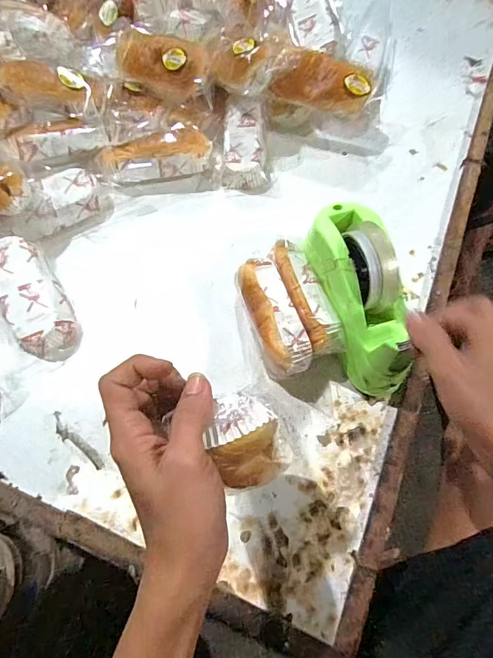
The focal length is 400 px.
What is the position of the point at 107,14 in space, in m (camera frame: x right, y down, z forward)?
(-0.220, -0.497, 0.626)

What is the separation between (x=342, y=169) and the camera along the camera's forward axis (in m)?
0.589

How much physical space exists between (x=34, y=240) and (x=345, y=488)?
0.476m

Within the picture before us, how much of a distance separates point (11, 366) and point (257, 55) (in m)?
0.486

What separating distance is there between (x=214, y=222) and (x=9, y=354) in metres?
0.300

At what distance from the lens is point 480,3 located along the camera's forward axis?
29.16 inches

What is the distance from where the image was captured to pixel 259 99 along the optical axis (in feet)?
1.839

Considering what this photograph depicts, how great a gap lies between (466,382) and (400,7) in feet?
2.580

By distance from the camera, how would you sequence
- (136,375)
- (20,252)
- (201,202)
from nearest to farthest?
(136,375) < (20,252) < (201,202)

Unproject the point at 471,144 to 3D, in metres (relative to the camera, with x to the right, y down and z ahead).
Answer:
(0.345, -0.283, 0.605)

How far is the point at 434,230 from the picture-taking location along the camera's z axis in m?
0.548

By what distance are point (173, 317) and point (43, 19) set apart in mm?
534

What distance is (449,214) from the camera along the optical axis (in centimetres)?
55.1

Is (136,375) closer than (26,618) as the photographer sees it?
Yes

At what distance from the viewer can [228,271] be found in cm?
51.4

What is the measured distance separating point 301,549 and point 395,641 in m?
0.119

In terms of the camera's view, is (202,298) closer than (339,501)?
No

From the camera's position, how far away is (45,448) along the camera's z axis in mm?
421

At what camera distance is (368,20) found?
0.660 metres

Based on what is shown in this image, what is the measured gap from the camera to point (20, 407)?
0.434 m

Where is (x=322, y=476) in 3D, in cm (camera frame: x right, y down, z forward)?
(8.1, 15.8, 42.3)

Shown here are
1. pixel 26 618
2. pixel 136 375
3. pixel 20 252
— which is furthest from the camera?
pixel 20 252

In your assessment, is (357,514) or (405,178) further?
(405,178)
